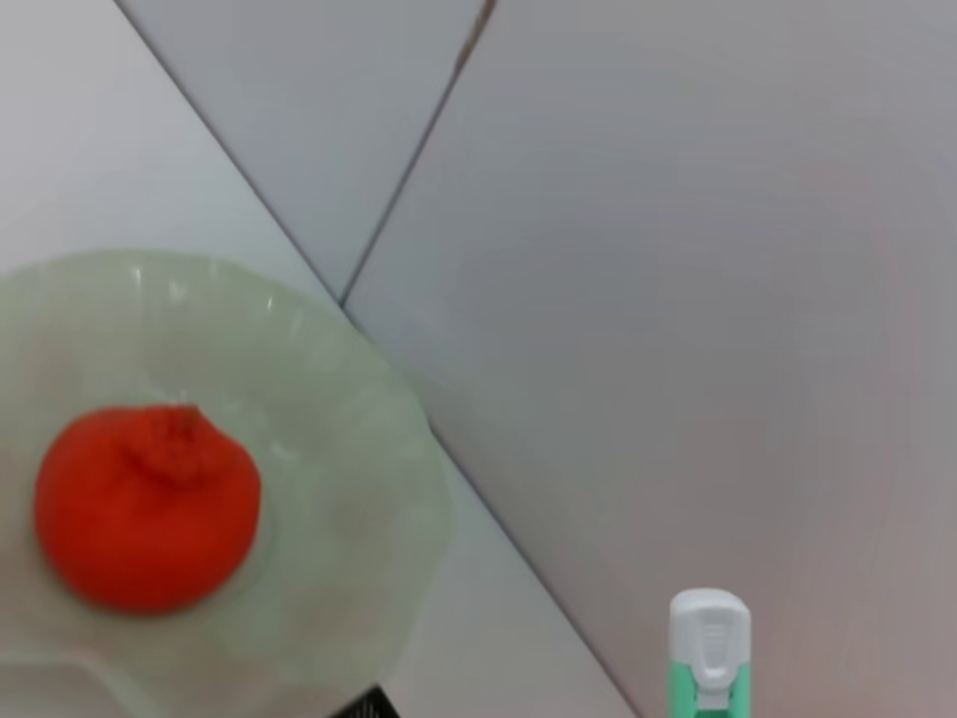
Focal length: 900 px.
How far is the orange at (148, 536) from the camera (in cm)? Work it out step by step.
Actual size: about 7.9 cm
Edges: (148, 407), (148, 614)
Size in pixels = 614 - 407 = 207 px
Depth = focal length * actual size / size in pixels = 900 * 7.9 / 207 = 34.3 cm
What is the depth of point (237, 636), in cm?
37.4
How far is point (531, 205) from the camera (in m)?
0.420
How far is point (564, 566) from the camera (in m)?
0.458
